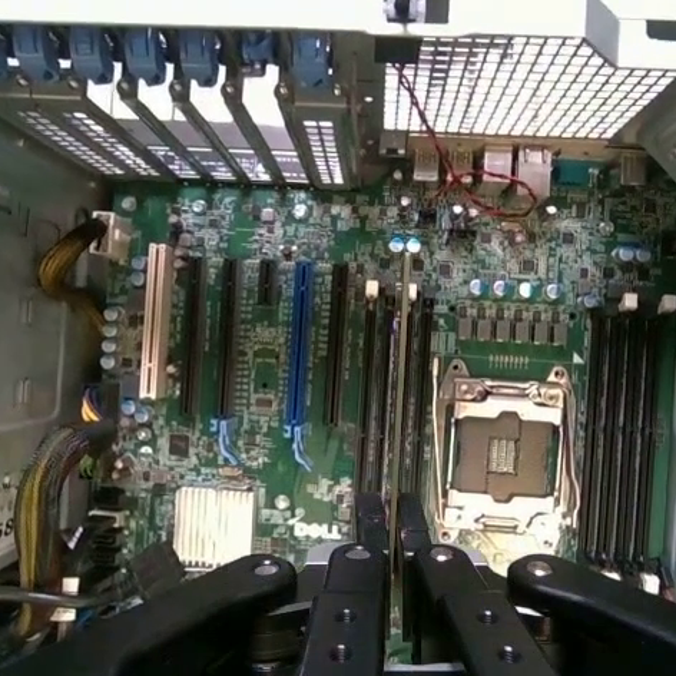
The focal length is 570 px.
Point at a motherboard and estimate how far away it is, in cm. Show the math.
Position in the image: (312, 350)
Edge pixels: (101, 363), (672, 366)
Size in pixels = √((672 - 101)² + (366 - 363)²) = 571 px
Actual size ≈ 31.5 cm
Depth = focal length · actual size / size in pixels = 570 · 31.5 / 571 = 31.4 cm
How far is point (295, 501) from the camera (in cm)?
31.6
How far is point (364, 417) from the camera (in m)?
0.311
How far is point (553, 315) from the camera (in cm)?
30.9
